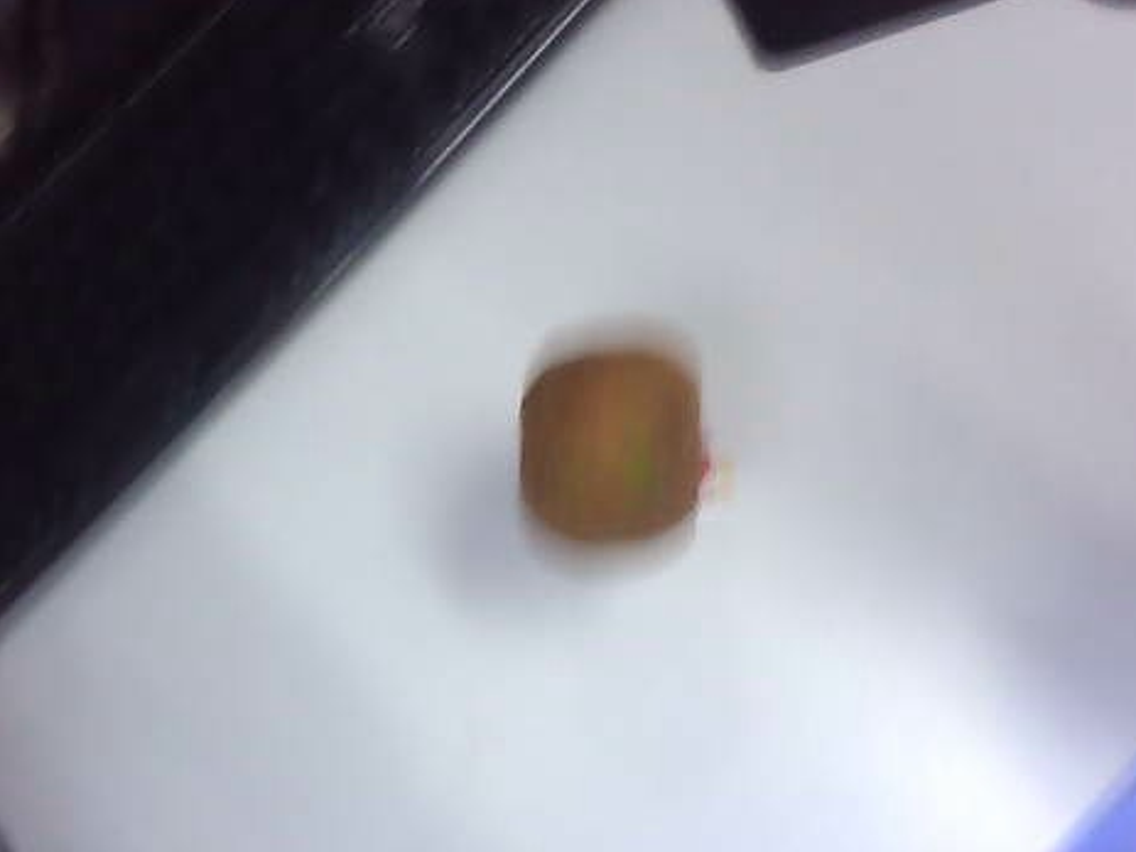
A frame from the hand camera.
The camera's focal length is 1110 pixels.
The brown fuzzy kiwi measures 5.4 centimeters across.
